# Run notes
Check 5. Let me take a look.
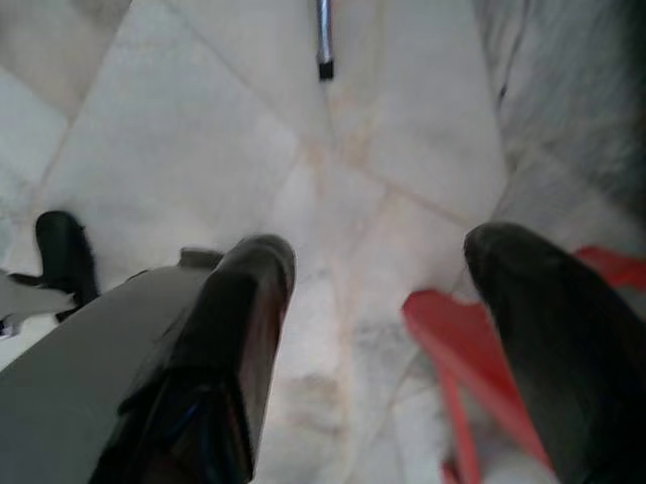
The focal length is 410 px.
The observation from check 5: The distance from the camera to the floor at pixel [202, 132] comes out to 24.3 inches.
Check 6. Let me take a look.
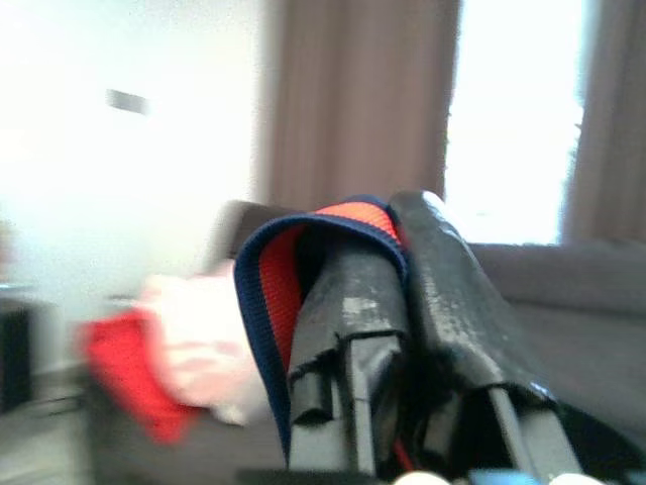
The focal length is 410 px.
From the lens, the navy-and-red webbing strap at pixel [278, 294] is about 3.0 inches away.
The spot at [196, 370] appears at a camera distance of 34.9 inches.
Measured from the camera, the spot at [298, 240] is 3.0 inches away.
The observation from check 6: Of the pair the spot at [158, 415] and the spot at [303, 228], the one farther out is the spot at [158, 415].
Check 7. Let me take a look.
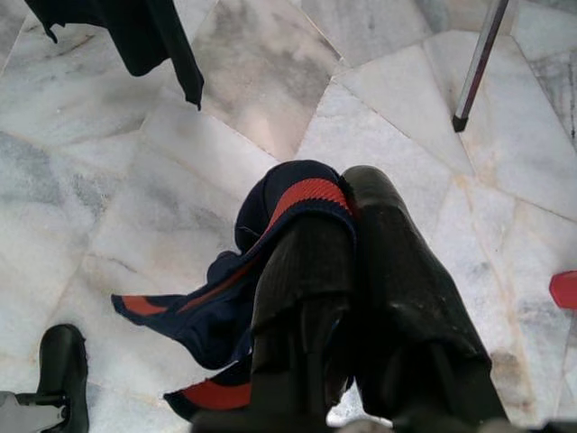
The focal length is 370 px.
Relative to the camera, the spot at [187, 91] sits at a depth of 22.6 inches.
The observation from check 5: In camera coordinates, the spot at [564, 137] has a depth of 25.3 inches.
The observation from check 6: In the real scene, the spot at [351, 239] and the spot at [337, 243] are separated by 0.1 inches, point to point.
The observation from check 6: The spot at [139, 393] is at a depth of 34.8 inches.
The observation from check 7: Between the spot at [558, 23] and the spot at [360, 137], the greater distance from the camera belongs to the spot at [558, 23].
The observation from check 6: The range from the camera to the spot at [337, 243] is 2.7 inches.
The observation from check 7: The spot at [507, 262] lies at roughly 29.3 inches from the camera.
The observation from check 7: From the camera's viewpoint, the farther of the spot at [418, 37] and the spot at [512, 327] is the spot at [418, 37].
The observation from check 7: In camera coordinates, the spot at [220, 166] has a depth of 28.5 inches.
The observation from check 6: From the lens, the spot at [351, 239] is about 2.7 inches away.
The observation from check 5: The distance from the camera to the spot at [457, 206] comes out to 25.4 inches.
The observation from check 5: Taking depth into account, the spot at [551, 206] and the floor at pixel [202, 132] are 22.0 inches apart.
